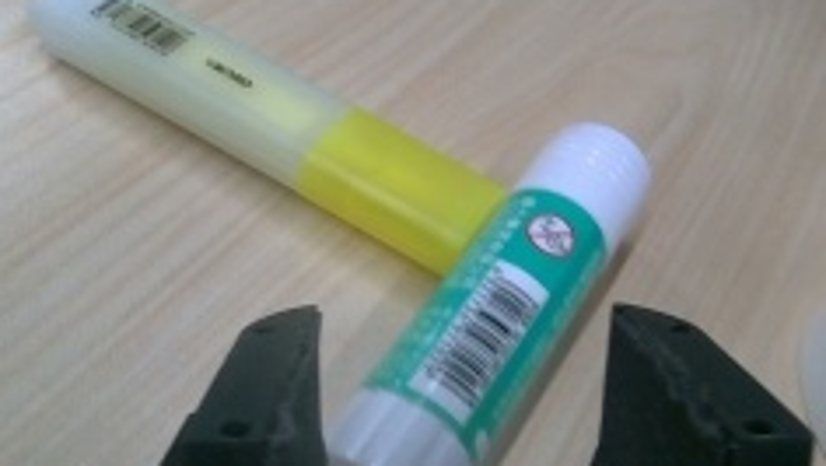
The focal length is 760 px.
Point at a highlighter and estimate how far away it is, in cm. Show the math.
Location: (253, 113)
Endpoints: (235, 157), (284, 72)
Apparent size = √((284 − 235)² + (157 − 72)²) = 98 px
Actual size ≈ 2.3 cm
Depth = focal length × actual size ÷ apparent size = 760 × 2.3 ÷ 98 = 17.8 cm
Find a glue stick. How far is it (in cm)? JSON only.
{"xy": [488, 331], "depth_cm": 13.3}
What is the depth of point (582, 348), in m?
0.17
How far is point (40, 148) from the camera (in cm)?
17.1
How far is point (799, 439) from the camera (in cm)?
7.1
